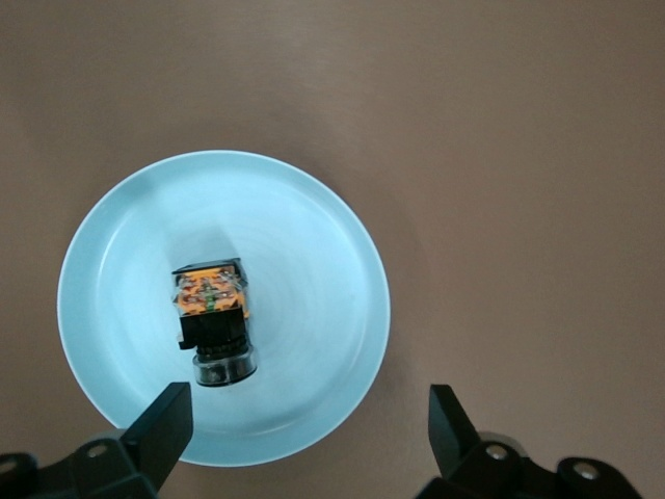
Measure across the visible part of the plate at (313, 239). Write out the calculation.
Physical span ~ 18.8 cm
Opposite edges: (77, 232), (372, 382)
Apparent span = sqrt((372 - 77)**2 + (382 - 232)**2) = 331 px
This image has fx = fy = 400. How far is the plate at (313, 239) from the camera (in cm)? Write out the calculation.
Depth = focal length * physical span / apparent span = 400 * 18.8 / 331 = 22.7 cm
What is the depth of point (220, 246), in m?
0.24
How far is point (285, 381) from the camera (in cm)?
25.3
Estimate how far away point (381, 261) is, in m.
0.23
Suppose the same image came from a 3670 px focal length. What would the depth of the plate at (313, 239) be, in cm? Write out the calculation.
Depth = focal length * physical span / apparent span = 3670 * 18.8 / 331 = 208.4 cm
